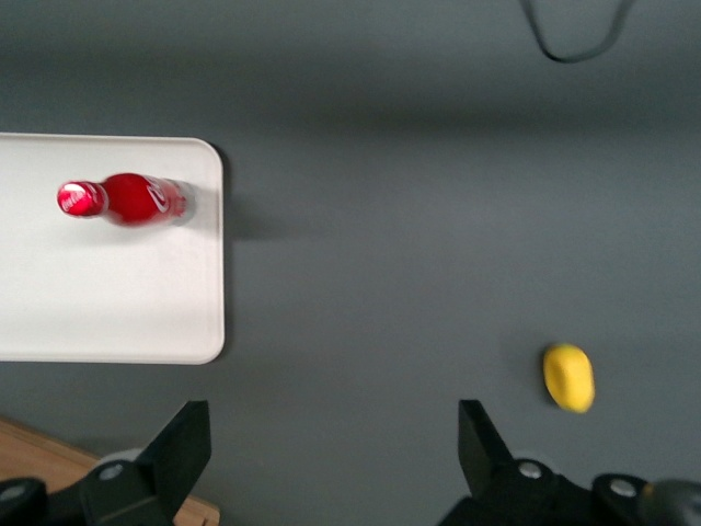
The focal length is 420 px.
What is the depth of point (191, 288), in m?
0.516
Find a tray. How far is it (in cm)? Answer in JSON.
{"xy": [95, 290], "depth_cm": 51.1}
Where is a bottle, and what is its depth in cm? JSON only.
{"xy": [129, 199], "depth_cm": 37.9}
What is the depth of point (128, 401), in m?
0.528
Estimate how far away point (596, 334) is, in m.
0.545
